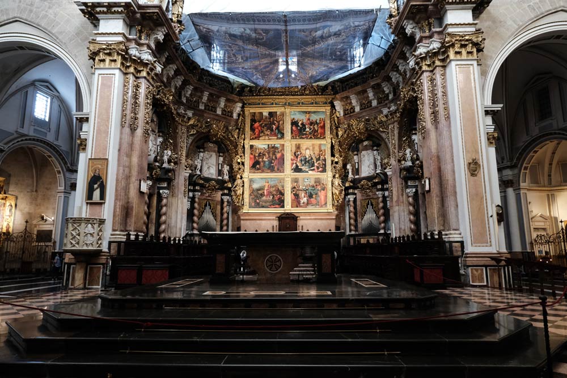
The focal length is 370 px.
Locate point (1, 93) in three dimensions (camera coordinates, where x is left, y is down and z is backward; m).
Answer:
(12.90, -4.39, -16.77)

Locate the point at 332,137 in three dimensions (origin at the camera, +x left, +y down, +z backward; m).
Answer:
(-2.72, -2.86, -20.30)

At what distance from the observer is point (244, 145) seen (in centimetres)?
2022

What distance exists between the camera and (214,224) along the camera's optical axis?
1947 cm

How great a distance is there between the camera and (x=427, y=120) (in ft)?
41.3

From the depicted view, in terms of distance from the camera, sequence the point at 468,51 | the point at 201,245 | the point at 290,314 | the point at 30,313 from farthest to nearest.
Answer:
the point at 201,245
the point at 468,51
the point at 30,313
the point at 290,314

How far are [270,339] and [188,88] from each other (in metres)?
16.0

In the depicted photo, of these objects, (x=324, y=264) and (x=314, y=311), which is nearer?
(x=314, y=311)

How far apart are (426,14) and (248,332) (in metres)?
12.5

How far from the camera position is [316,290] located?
264 inches

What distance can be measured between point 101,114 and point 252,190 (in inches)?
366

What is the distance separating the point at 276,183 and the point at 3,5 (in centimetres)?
1347

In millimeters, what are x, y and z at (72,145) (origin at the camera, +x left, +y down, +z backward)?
(13144, -2682, -22766)

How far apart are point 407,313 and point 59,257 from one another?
19.5m

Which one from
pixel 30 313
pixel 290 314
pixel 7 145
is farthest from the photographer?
pixel 7 145

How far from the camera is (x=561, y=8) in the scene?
12.8 metres

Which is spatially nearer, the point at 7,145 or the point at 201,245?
the point at 201,245

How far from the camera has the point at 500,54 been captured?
41.7ft

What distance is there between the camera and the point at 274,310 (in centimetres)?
534

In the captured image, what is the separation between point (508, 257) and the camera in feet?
34.7

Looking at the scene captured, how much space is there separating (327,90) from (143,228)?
492 inches

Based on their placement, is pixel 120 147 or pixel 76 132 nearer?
pixel 120 147

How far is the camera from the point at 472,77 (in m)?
11.7
